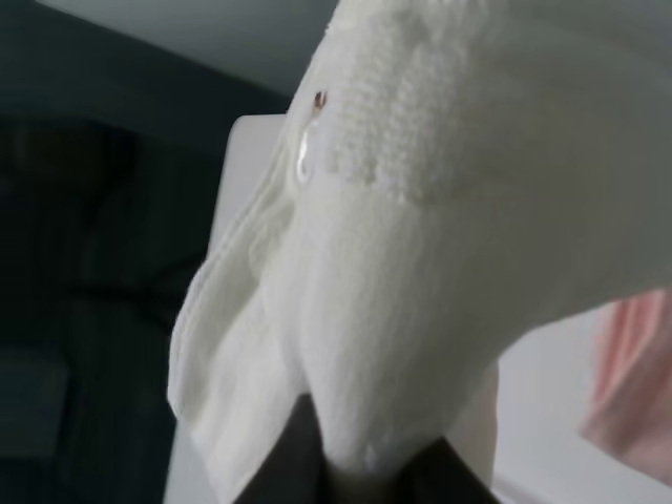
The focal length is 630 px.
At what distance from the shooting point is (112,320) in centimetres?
222.2

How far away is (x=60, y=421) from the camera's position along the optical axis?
2256 mm

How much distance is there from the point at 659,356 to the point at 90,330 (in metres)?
2.217

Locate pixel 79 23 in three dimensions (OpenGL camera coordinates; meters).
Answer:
(-0.281, 0.258, -0.707)

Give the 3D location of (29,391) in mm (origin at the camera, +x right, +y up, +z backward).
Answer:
(-1055, -468, -2222)

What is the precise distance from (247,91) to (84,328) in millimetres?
1702

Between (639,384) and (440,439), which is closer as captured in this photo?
(440,439)

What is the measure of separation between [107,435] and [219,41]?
1.822 meters

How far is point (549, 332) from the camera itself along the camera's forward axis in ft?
1.181

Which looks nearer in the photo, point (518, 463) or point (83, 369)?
point (518, 463)

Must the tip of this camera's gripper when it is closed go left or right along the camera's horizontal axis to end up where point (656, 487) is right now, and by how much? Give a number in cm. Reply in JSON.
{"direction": "right", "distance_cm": 15.0}

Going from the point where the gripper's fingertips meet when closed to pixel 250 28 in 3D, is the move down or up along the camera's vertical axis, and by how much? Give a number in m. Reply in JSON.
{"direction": "up", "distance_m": 0.273}

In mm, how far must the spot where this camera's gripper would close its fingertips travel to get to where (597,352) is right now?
254

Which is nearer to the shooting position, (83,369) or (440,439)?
(440,439)

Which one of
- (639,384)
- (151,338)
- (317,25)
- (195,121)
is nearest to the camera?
(639,384)

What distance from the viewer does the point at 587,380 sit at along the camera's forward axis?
1.112 ft

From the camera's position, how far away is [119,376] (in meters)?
2.173

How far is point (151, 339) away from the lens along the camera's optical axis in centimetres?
201.8

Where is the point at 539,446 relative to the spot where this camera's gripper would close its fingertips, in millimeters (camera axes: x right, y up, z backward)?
(111, -76, -238)

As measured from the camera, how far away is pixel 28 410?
2219 millimetres

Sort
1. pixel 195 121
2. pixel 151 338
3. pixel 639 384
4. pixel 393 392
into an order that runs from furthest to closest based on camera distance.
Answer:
pixel 151 338
pixel 195 121
pixel 639 384
pixel 393 392

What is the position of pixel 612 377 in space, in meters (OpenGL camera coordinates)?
(0.140, -0.061, -0.320)

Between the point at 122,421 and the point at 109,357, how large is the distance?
24.2 centimetres

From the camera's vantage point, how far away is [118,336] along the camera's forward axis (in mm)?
2199

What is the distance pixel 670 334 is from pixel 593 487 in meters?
0.095

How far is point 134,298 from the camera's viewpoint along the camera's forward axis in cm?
213.4

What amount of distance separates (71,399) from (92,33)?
185.3 cm
